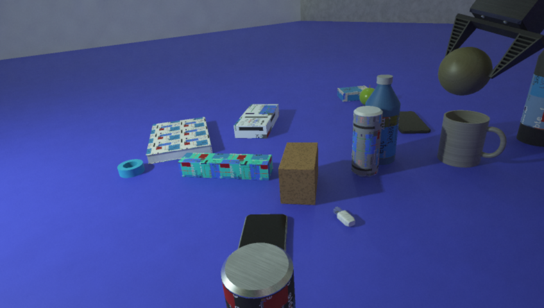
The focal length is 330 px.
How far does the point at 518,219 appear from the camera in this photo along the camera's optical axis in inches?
20.30

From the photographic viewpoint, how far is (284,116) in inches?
40.38

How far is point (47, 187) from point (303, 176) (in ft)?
1.84

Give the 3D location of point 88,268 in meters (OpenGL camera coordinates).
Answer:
(-0.269, -0.167, -0.482)

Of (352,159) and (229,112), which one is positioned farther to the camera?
(229,112)

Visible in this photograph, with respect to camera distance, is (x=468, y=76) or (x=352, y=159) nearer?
(x=468, y=76)

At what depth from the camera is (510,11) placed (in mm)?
438

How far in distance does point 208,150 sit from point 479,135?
0.58 meters

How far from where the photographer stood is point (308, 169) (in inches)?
21.96

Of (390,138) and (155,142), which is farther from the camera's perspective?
(155,142)

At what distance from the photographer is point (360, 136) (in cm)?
62.7

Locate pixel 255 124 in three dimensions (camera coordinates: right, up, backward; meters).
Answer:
(-0.043, 0.079, -0.874)

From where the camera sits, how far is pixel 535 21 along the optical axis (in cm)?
43.9

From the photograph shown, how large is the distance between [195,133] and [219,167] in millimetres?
229

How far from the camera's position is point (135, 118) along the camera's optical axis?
43.77 inches

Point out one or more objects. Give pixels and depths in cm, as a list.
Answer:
- book (178,140): 84.5 cm
- mug (466,138): 64.4 cm
- box (350,93): 110.9 cm

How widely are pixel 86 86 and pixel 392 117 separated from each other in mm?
1520

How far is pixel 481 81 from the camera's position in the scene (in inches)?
18.36
